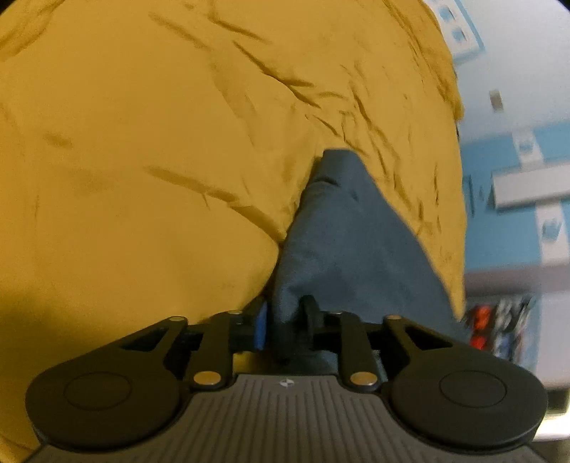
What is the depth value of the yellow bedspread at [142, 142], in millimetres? 129
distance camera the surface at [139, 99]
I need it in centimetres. 13.1
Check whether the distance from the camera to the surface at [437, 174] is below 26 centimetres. no
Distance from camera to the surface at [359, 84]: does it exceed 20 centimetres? yes
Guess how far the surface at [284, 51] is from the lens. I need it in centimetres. 24.7
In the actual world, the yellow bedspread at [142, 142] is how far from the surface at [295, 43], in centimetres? 24.5
